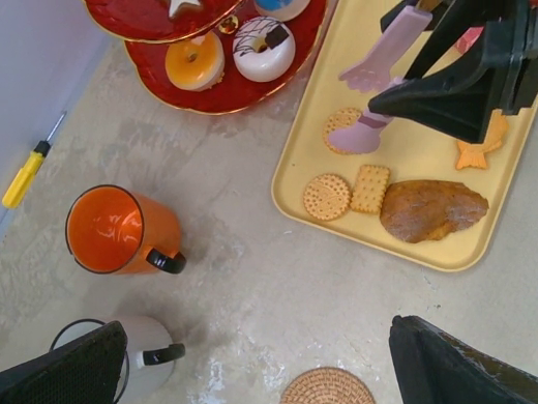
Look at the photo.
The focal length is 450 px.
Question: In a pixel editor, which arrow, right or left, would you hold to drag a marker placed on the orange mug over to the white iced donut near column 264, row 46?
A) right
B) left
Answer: A) right

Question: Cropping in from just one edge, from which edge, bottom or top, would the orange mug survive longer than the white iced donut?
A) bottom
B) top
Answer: B) top

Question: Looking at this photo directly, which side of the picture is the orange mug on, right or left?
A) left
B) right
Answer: A) left

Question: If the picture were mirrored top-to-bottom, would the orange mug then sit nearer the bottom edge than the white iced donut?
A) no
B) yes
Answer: A) no

